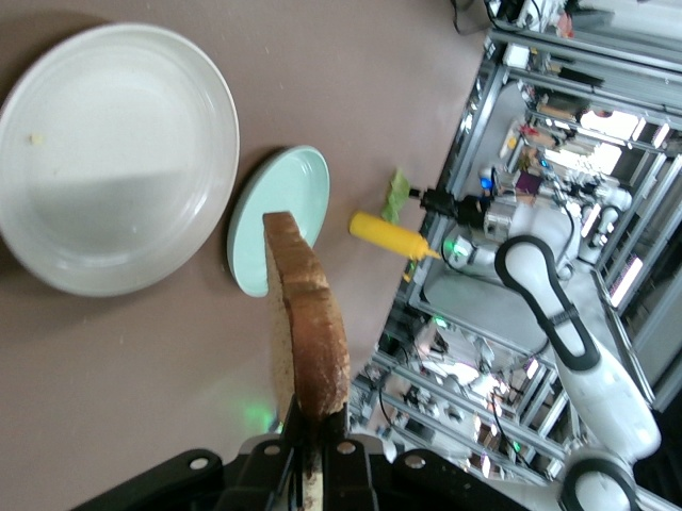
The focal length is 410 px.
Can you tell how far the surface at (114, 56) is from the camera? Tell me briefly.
Maybe 26.4 cm.
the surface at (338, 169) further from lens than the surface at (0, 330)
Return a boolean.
True
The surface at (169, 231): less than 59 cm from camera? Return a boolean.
True
